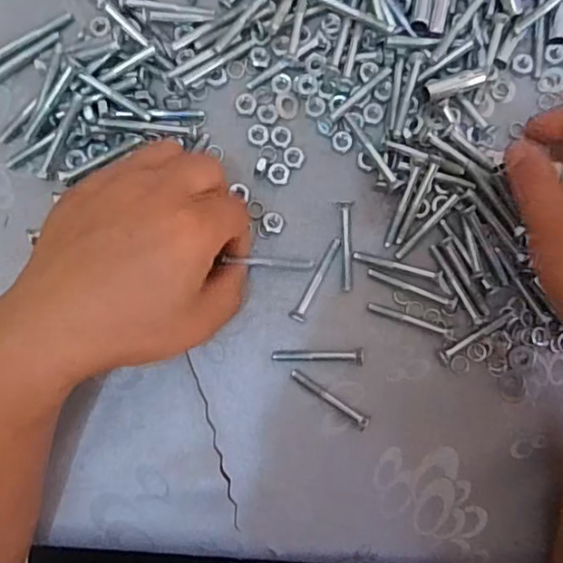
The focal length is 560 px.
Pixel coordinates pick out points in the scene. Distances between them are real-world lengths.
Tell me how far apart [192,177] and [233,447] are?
16.1cm

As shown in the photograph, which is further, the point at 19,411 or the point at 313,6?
the point at 313,6

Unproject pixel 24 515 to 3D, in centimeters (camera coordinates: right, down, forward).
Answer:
(-13.3, 12.1, 29.0)

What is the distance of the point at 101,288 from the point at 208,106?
0.156m

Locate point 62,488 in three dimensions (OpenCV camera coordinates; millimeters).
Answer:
(-130, 124, 335)

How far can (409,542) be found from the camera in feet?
1.094

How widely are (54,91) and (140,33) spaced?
61mm

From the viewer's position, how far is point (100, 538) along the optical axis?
0.334 meters

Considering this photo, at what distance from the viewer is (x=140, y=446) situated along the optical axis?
33.9cm

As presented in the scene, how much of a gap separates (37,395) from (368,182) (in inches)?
8.79

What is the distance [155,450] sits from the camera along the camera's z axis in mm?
339

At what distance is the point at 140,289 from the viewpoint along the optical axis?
26.1cm

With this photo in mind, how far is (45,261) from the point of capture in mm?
269

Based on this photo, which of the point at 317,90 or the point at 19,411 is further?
the point at 317,90

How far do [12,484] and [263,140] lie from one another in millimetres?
237

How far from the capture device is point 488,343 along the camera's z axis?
1.121 ft

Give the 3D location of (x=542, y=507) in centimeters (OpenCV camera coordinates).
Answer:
(16.2, 14.0, 33.4)

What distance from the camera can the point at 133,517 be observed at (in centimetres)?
33.5

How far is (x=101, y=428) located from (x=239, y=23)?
0.845 ft

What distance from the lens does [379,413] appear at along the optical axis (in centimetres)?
34.2

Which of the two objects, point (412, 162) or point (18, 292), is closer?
point (18, 292)
